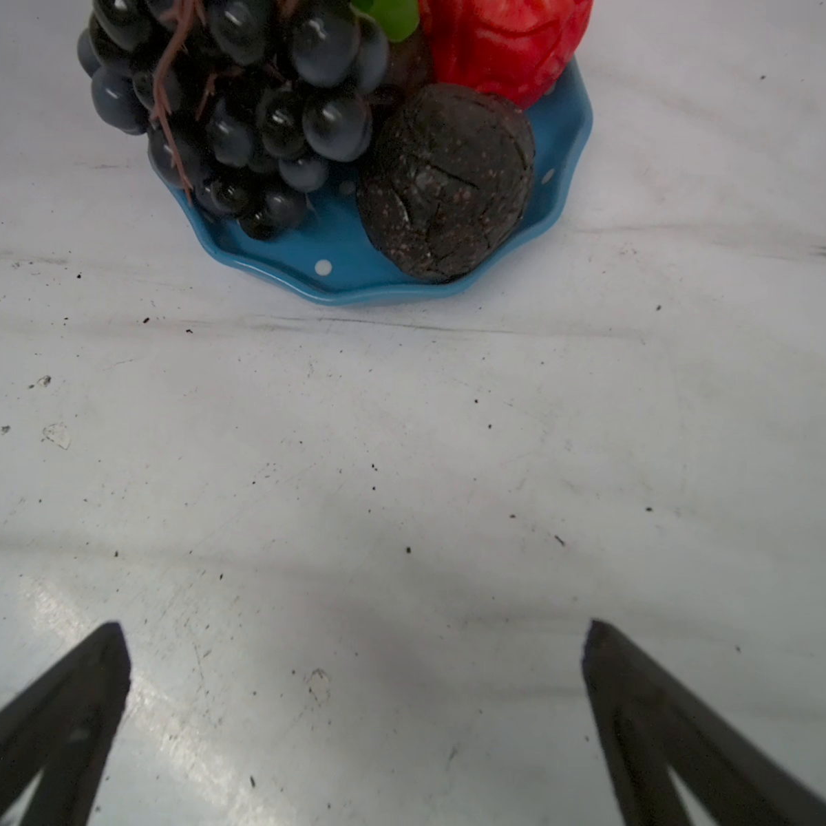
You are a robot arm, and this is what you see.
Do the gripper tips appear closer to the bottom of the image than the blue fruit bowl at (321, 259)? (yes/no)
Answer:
Yes
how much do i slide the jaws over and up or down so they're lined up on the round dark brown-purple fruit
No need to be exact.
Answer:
Right 0.03 m / up 0.08 m
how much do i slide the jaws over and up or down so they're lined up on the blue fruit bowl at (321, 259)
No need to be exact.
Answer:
Left 0.02 m / up 0.05 m
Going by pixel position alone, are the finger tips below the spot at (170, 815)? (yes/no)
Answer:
No
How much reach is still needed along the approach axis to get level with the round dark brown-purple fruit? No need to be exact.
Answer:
0.10 m
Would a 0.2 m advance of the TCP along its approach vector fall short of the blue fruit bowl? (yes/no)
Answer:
No
